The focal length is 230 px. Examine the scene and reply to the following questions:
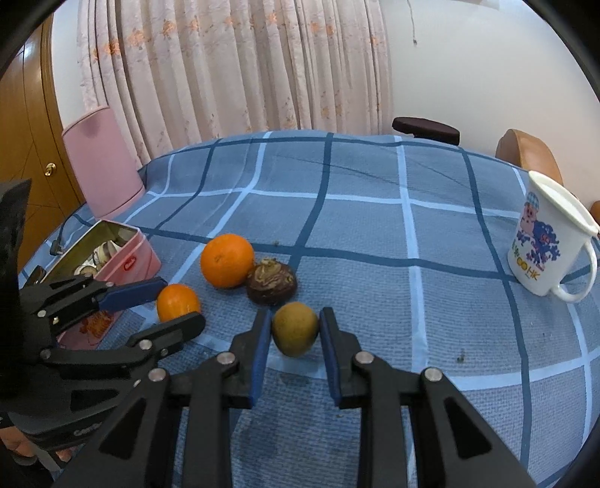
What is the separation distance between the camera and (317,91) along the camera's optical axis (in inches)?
50.43

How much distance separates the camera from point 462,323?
131mm

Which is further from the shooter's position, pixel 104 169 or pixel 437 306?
pixel 104 169

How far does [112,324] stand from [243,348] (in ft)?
0.588

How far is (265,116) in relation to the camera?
1.179 meters

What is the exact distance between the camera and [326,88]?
4.341 feet

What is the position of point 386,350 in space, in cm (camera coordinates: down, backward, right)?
(5.8, -12.8, 5.9)

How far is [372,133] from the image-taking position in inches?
73.85

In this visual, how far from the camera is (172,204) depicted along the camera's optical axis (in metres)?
0.337

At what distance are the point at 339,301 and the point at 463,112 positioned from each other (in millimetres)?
2469

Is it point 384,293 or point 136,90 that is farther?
point 136,90

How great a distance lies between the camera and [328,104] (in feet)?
4.599

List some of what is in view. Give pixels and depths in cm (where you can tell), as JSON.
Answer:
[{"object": "white printed mug", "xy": [548, 242]}, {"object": "small yellow-green fruit", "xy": [294, 329], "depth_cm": 10.9}, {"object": "pink lid", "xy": [101, 160]}]

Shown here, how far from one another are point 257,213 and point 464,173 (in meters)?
0.282

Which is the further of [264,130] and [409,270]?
[264,130]

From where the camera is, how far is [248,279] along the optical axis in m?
0.170

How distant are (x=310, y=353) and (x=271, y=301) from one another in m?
0.047

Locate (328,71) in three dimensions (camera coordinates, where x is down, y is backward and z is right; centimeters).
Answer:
(-133.4, -123.4, 25.6)
